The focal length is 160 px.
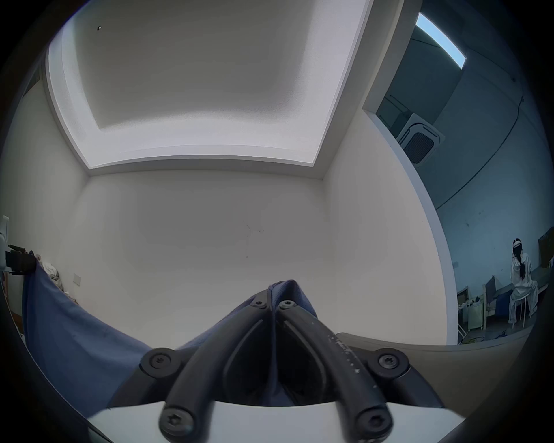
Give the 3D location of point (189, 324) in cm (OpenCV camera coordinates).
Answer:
(-59.2, 69.5, 86.0)

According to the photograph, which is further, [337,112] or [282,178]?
[282,178]

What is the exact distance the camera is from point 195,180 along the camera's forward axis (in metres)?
1.42

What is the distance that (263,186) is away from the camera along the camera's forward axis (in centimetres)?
147.0

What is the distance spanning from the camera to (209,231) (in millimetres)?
1203

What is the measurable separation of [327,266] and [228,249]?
752mm

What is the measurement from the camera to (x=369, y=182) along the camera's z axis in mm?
831

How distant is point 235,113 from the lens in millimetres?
1223

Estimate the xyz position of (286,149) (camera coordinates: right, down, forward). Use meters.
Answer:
(0.092, -0.727, 1.549)

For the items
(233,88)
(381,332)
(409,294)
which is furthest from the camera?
(233,88)

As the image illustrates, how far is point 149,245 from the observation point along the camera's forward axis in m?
1.06

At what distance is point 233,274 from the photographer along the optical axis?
1076mm

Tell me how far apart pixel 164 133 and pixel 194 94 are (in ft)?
1.91

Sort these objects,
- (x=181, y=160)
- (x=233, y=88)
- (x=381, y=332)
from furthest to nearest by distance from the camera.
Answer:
(x=181, y=160) > (x=233, y=88) > (x=381, y=332)

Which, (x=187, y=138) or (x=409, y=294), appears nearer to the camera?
(x=409, y=294)

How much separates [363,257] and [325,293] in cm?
41.9

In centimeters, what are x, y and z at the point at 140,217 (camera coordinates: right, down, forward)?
(-125.6, -4.2, 116.1)

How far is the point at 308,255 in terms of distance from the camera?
1.21 m

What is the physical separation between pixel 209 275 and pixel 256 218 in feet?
1.88

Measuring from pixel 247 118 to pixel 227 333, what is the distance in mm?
1578

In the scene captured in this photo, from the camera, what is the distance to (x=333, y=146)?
4.079 feet

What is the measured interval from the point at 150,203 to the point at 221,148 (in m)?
0.88

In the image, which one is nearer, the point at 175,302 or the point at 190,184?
the point at 175,302
